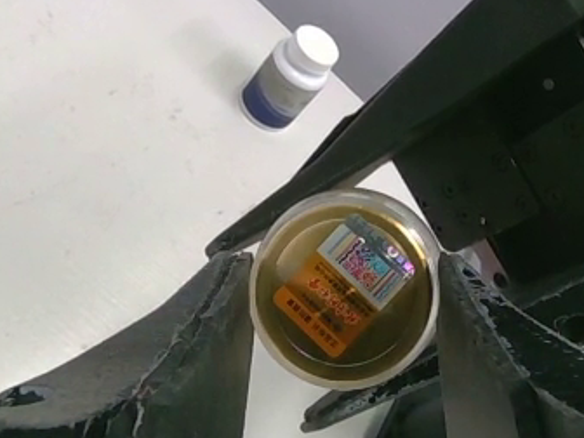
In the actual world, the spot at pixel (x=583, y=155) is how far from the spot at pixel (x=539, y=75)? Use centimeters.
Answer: 2.7 cm
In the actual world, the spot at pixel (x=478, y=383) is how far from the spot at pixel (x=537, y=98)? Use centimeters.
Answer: 11.8 cm
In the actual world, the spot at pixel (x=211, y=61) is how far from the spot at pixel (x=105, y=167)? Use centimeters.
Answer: 15.2 cm
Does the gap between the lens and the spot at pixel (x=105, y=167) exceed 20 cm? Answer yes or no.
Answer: yes
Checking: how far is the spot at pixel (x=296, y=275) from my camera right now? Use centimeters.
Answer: 14.4 cm
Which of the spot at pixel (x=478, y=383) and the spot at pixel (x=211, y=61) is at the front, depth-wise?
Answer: the spot at pixel (x=478, y=383)
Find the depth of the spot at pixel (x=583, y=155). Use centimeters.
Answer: 17.9 cm
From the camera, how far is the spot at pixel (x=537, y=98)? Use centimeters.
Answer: 19.1 cm
